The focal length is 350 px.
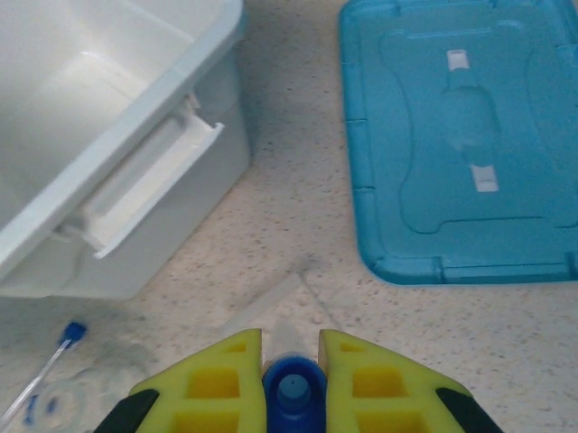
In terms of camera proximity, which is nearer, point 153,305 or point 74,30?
point 153,305

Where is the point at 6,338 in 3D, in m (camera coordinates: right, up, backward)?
(-0.258, -0.108, -0.318)

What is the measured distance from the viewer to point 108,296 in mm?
280

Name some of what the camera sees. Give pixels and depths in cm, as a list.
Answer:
- blue-capped tube (291,392): 7.5 cm
- white bin (230,37): 19.0 cm

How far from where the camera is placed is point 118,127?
17.2 centimetres

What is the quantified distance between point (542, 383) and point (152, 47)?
0.425 metres

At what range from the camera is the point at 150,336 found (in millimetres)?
306

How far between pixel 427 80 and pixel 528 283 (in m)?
0.218

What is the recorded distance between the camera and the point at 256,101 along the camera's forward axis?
1.251 ft

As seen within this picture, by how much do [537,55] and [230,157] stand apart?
334 millimetres

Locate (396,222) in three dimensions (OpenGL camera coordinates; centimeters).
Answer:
(9.4, -0.2, -31.5)

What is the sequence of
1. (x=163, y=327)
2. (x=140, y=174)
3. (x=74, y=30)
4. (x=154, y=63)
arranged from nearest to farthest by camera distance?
1. (x=140, y=174)
2. (x=163, y=327)
3. (x=154, y=63)
4. (x=74, y=30)

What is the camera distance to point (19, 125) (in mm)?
400

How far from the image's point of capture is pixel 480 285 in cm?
29.4

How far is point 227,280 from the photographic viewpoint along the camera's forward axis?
0.317 meters

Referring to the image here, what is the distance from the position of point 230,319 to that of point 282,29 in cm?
33.2

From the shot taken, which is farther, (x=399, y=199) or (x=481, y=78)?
(x=481, y=78)

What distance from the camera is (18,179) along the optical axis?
1.230ft
